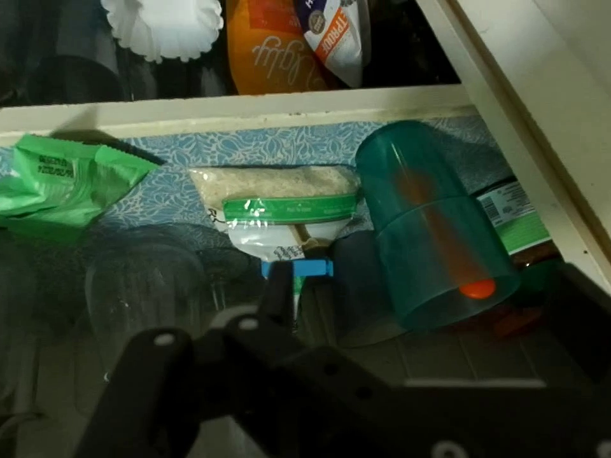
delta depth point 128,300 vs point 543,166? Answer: ~6.6 cm
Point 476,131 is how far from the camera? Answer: ~38.5 cm
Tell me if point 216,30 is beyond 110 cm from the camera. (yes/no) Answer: no
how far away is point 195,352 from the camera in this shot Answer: ~11.3 cm
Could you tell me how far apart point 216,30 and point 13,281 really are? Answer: ~33.0 cm
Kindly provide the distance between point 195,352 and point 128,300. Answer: ~26.7 cm
